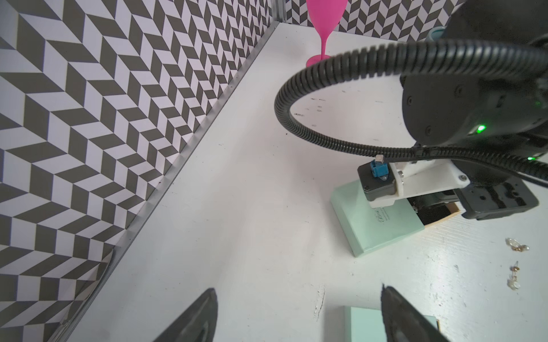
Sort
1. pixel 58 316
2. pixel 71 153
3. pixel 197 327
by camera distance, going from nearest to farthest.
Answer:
pixel 197 327, pixel 71 153, pixel 58 316

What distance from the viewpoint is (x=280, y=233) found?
0.932 ft

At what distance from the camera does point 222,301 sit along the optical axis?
0.249m

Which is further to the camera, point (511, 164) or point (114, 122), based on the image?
point (114, 122)

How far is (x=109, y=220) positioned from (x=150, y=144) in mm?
123

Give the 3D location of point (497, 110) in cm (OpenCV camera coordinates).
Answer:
(10.9, -3.3, 9.8)

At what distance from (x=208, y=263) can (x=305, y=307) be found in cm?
14.2

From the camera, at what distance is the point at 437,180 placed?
181mm

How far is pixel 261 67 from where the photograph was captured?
0.473 meters

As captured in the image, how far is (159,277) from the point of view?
0.880 ft

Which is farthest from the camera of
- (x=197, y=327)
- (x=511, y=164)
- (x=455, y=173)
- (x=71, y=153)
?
(x=71, y=153)

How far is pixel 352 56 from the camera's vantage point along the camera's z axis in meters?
0.073

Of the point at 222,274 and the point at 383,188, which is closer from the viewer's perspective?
the point at 383,188

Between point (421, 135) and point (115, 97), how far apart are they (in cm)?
35.0

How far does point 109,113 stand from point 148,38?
0.379 ft

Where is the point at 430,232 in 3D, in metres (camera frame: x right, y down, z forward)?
(0.209, 0.072, 0.274)

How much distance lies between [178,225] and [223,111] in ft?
0.772

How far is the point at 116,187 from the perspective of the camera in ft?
0.933

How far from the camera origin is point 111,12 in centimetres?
22.9

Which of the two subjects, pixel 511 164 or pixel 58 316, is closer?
pixel 511 164

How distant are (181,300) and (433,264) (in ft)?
1.115

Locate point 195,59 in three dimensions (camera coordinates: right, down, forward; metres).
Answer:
(-0.166, -0.207, 0.357)

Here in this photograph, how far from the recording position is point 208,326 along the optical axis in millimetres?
85
